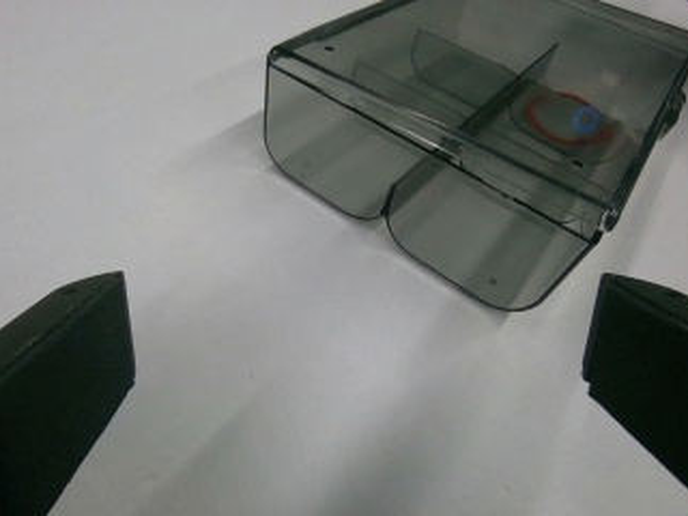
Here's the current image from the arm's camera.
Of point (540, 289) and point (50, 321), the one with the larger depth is point (540, 289).
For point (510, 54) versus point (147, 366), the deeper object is point (510, 54).
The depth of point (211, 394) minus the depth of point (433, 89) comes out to -13.1 cm.
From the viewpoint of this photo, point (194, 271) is 15.8 cm away.
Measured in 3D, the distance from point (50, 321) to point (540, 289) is 13.4 cm.
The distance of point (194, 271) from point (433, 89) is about 17.6 cm.
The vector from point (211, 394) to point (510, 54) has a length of 26.4 cm.
